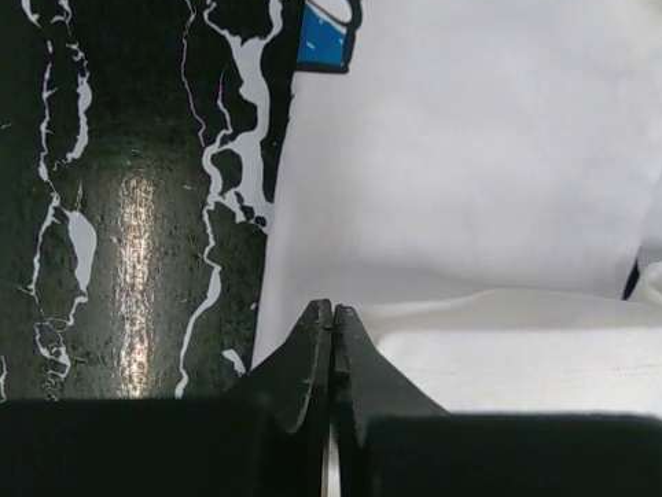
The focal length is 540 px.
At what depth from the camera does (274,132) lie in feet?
0.570

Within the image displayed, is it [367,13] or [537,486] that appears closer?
[537,486]

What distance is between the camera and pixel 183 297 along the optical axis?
18.4 cm

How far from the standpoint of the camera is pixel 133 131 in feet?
0.556

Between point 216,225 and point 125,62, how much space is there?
57 mm

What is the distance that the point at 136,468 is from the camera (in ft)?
0.105

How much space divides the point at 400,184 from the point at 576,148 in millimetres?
61

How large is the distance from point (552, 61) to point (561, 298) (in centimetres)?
7.7

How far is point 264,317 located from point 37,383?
3.25 inches

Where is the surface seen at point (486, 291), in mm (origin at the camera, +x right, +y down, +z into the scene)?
(52, 14, 176)

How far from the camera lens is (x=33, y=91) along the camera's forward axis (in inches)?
6.45

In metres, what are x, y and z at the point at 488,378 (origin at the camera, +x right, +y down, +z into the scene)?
(0.050, 0.041, 0.168)

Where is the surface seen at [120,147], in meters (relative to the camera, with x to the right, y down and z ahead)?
(-0.067, -0.032, 0.170)

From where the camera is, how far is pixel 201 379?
7.55 inches

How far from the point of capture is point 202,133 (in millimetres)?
172

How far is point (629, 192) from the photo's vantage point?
0.183m

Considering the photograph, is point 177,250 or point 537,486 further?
point 177,250

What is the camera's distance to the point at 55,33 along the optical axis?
16.1 centimetres

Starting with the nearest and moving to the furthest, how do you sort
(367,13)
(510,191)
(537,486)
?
(537,486), (367,13), (510,191)

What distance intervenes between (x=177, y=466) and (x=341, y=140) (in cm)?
14.1

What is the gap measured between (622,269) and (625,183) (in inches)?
1.25

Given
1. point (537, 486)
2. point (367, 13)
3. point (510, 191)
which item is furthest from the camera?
point (510, 191)

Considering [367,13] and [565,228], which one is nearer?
[367,13]
